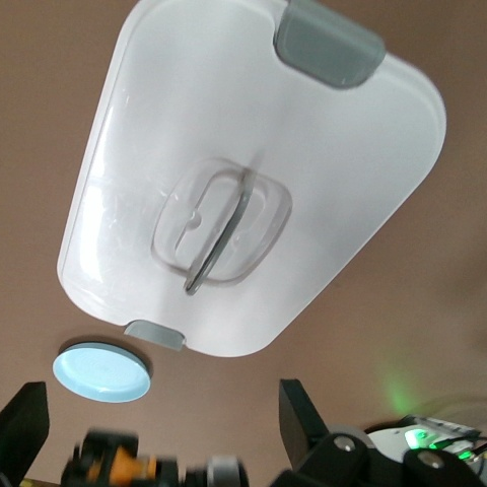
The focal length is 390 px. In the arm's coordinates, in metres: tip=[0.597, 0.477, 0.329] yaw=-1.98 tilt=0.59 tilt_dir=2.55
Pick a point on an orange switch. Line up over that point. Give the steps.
Orange switch: at (121, 469)
Where the gripper would land: (162, 387)
Error right in the image: about -0.010 m
Error up in the image: about -0.001 m
Image right, in the arm's axes = (cos(yaw), sin(yaw)) = (cos(-1.98), sin(-1.98)) = (-0.398, -0.917)
Image up, in the arm's axes = (-sin(yaw), cos(yaw)) = (0.917, -0.398)
Move = error right * image right + error up * image up = -0.010 * (-0.398, -0.917) + (-0.001) * (0.917, -0.398) = (0.003, 0.010) m
Goal = tip + move = (0.597, 0.477) + (0.003, 0.010) = (0.600, 0.487) m
Length of the move = sqrt(0.003^2 + 0.010^2) = 0.010 m
Lined up already (within 0.02 m)? 0.010 < 0.02, so yes
